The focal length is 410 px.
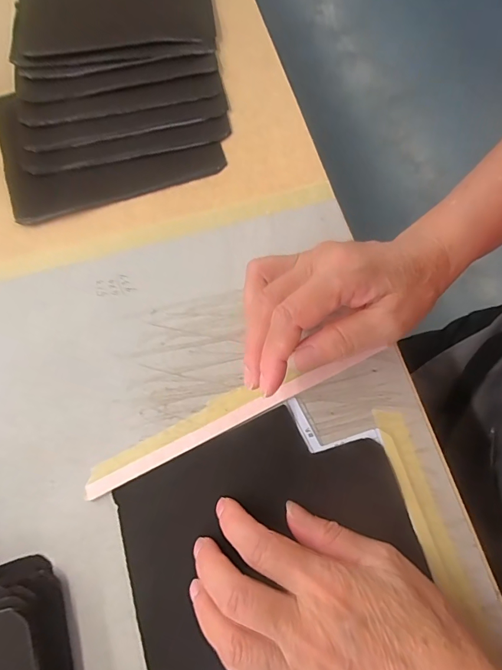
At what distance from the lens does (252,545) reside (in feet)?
0.706

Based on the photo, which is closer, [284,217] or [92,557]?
[92,557]

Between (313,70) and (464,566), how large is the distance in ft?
4.646

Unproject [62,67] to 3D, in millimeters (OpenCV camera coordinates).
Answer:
(-160, -228, 377)

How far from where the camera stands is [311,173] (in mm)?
338

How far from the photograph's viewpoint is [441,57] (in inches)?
49.00

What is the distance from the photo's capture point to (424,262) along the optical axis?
247mm

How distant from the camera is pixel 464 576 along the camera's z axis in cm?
23.4

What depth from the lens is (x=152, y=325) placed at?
1.002ft

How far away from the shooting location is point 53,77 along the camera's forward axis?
0.375m

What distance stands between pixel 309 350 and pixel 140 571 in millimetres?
167

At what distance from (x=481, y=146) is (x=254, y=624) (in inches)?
56.09

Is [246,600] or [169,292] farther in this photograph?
[169,292]

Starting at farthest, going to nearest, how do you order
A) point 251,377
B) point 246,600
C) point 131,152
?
point 131,152, point 251,377, point 246,600

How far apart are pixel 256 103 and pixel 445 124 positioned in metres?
1.164

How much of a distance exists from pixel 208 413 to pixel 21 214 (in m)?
0.216

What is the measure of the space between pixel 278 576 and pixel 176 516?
0.078m

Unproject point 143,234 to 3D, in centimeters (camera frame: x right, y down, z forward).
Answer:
(-8.1, -7.7, 32.9)

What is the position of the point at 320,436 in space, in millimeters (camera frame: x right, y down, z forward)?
(47, 68, 270)

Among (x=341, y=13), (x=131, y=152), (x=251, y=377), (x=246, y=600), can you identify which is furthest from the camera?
(x=341, y=13)

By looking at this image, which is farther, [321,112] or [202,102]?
[321,112]

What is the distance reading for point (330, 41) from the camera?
135.3 cm

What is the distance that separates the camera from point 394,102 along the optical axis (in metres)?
1.279
